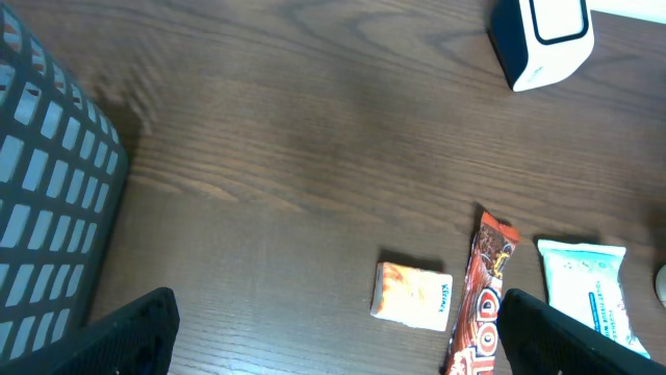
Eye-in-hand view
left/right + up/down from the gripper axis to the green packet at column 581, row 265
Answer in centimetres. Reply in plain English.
Aligning the claw with the green packet at column 581, row 265 in the gripper's own frame takes 26 centimetres right and 16 centimetres down.
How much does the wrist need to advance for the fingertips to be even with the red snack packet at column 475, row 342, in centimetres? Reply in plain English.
The red snack packet at column 475, row 342 lies ahead of the gripper tips, along the gripper axis, by 16 centimetres.
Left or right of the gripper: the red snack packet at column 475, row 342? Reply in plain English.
Relative to the gripper, the red snack packet at column 475, row 342 is on the right.
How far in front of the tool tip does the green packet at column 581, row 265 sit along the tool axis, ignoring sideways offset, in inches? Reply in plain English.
The axial distance from the jaws to the green packet at column 581, row 265 is 8 inches.
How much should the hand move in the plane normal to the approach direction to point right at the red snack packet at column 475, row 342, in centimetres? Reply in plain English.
The alignment correction needed for the red snack packet at column 475, row 342 in gripper coordinates is 14 centimetres right and 21 centimetres down.
